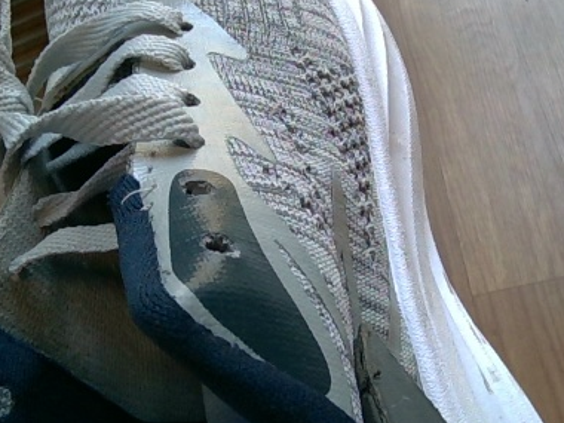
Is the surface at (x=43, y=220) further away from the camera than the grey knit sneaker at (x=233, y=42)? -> No.
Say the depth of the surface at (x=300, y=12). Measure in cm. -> Approx. 14.5 cm.
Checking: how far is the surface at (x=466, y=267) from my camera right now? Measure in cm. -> Approx. 56.1 cm.
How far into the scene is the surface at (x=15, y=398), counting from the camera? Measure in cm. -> Approx. 10.2 cm.
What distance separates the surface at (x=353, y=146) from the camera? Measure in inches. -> Approx. 5.2 in.
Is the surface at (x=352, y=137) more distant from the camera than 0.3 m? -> No.
